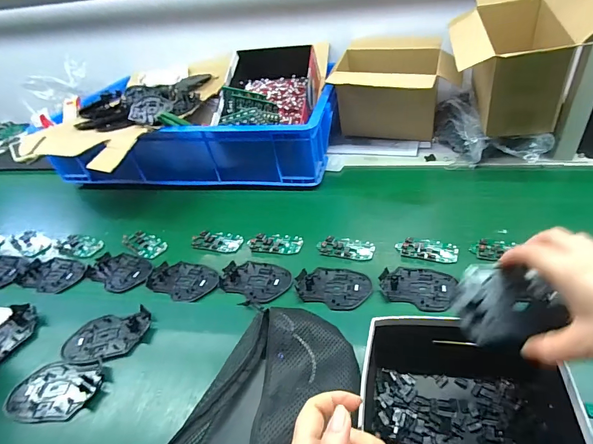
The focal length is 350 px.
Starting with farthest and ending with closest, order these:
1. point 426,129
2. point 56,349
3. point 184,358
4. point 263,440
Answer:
1. point 426,129
2. point 56,349
3. point 184,358
4. point 263,440

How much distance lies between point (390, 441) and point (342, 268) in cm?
26.1

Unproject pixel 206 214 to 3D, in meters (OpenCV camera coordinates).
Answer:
(-0.183, -0.017, 0.767)

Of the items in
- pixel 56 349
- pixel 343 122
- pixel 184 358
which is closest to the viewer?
pixel 184 358

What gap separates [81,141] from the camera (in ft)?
2.654

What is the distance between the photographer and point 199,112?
88.2cm

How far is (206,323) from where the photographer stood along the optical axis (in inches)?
21.11

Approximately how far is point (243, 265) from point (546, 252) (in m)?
0.455

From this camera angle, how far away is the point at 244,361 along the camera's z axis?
42.5 centimetres

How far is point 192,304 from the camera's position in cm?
57.4

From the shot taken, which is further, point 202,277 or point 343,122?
point 343,122

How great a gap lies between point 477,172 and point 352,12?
0.825 meters

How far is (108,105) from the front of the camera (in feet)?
2.698

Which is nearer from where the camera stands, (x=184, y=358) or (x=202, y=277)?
(x=184, y=358)

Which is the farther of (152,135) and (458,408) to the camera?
(152,135)

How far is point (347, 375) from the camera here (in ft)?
1.333

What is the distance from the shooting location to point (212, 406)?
0.388 meters

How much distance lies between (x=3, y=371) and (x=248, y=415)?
0.375 metres

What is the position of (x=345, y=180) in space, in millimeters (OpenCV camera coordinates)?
(114, -94, 803)

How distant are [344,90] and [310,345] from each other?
1.996 feet

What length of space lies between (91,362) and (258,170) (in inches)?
17.14

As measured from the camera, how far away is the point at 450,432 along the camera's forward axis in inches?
14.23

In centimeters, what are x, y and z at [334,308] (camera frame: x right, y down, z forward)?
(5.8, 12.7, 51.7)
